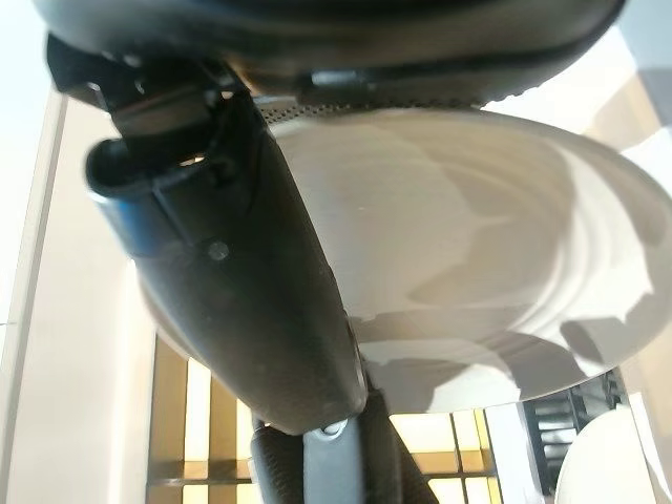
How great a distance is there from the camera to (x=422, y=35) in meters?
0.046

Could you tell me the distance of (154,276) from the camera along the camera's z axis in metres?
0.061

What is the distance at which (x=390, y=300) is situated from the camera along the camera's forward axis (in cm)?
15.1

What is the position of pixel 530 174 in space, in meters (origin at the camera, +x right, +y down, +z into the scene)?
(0.058, -0.026, 0.096)

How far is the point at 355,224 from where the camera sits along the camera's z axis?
0.392ft

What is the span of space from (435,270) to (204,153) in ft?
0.359

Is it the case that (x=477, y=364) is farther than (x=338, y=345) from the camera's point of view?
Yes

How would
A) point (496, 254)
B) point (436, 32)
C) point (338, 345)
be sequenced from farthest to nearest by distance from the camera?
point (496, 254) > point (338, 345) > point (436, 32)

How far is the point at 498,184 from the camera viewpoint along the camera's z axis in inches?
3.99

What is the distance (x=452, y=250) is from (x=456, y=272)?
0.013 m

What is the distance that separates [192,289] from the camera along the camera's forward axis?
0.205ft

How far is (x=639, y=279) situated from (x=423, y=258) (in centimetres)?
8.0

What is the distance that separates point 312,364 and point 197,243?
0.038 meters

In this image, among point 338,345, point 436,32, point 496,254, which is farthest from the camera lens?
point 496,254

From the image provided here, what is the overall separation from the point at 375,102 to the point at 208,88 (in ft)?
0.099

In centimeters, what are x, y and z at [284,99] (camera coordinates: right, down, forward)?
(-1.0, -3.3, 6.4)

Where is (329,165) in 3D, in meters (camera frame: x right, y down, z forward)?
(-0.002, -0.029, 0.097)

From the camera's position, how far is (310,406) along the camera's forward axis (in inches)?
3.23

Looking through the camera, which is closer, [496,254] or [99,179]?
[99,179]

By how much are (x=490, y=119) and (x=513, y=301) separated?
0.094 meters

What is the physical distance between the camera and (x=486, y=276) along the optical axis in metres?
0.136

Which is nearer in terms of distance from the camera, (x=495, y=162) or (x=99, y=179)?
(x=99, y=179)

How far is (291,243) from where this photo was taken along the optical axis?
62 millimetres
